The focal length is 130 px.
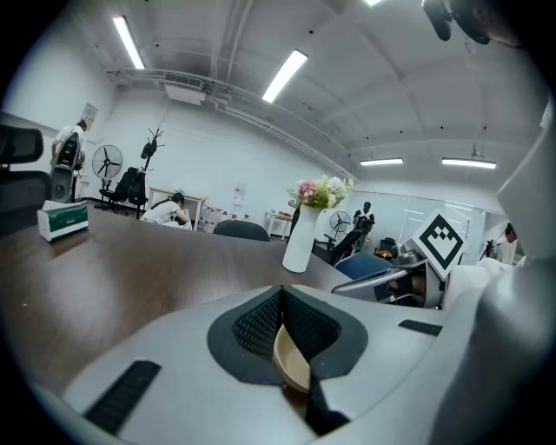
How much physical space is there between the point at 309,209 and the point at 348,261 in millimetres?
727

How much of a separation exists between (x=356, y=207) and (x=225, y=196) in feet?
14.269

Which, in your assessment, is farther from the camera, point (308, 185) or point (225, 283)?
point (308, 185)

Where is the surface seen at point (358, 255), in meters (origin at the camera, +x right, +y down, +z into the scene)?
(0.608, 0.259, 0.897)

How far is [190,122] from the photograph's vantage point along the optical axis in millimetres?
2307

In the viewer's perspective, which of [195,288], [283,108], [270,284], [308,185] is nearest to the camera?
[195,288]

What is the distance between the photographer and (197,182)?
2674mm

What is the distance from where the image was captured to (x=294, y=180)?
12.214ft

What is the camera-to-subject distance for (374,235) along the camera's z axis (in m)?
3.605

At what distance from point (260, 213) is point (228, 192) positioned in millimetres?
949

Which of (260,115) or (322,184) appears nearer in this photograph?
(322,184)

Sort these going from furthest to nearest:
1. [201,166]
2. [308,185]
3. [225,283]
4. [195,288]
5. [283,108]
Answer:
[201,166] → [283,108] → [308,185] → [225,283] → [195,288]

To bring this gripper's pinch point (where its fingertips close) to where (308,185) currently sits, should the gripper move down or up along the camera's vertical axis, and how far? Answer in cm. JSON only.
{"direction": "up", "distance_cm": 16.0}

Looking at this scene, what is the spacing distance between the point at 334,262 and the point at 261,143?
10.548ft

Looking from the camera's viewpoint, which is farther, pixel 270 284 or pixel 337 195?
pixel 337 195

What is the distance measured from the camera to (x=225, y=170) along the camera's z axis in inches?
113.89

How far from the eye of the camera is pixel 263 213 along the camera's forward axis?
3442 mm

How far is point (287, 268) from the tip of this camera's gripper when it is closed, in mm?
358

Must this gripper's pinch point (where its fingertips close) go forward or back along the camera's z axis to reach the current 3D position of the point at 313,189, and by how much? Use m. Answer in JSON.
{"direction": "forward", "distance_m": 0.260}

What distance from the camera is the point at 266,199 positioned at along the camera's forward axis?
134.85 inches

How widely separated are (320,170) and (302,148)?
1.097 meters

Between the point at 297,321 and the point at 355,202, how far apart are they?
524.7 centimetres

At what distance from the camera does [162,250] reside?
1.002 ft

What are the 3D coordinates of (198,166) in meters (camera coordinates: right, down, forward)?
(-1.840, -1.260, 2.619)

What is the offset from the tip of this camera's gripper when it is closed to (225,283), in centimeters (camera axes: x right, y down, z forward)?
(-13.5, 9.7, 17.4)

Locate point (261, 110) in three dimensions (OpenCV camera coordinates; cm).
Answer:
(-44.8, -281.7, 275.2)

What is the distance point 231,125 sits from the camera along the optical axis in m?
2.721
